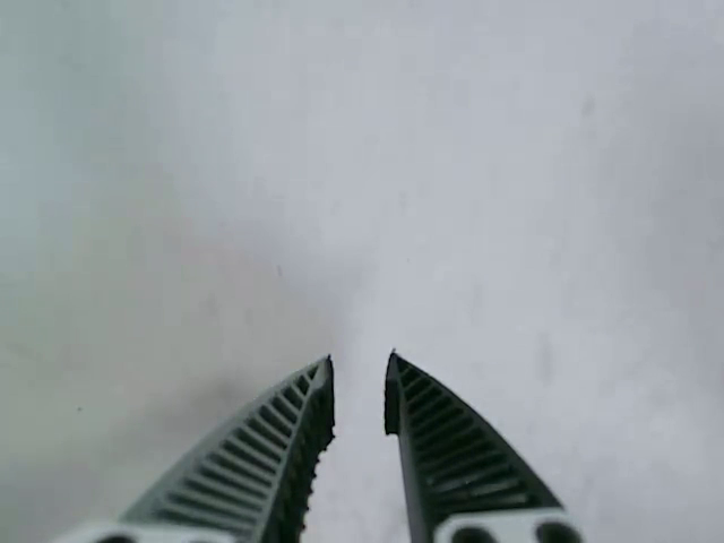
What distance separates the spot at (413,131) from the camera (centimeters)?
approx. 15.4 cm

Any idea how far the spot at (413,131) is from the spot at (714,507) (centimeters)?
approx. 13.5 cm

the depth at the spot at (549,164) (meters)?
approx. 0.156 m

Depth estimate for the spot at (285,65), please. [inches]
approx. 6.0 in

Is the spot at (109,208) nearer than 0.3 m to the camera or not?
yes

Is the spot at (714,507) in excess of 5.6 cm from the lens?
yes

